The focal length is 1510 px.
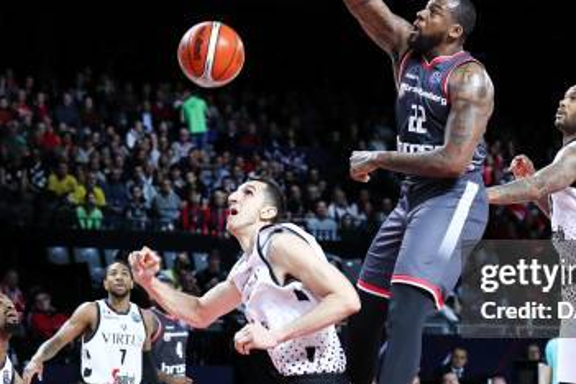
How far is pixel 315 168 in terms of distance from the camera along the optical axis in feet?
72.7

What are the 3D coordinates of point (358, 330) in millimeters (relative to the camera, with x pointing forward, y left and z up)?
(6534, -305, -599)

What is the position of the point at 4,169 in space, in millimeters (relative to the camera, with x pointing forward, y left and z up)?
(17878, 3312, 260)

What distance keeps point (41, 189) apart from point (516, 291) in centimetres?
644

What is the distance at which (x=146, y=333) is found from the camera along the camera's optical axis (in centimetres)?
1270

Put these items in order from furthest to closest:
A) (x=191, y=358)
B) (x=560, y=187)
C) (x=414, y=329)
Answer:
(x=191, y=358) > (x=560, y=187) > (x=414, y=329)

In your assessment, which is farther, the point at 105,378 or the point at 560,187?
the point at 105,378

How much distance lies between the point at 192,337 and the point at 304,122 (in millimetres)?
9005

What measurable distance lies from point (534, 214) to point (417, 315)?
52.6 feet

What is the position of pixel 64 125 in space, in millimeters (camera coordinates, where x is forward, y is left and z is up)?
(19916, 2908, 868)

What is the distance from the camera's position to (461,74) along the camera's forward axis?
6359 millimetres

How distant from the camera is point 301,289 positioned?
629 cm

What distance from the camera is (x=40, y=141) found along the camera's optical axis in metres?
18.6

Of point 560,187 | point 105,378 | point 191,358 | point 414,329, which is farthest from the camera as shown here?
point 191,358

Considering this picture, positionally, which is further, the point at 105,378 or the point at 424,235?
the point at 105,378

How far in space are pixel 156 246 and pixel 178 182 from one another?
1659mm

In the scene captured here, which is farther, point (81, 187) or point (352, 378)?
point (81, 187)

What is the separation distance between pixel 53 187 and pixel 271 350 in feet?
39.8

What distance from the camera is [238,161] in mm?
20360

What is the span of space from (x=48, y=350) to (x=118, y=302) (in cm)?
90

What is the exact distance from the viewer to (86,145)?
19163 mm

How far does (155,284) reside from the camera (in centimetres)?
640

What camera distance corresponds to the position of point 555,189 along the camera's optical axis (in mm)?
7493
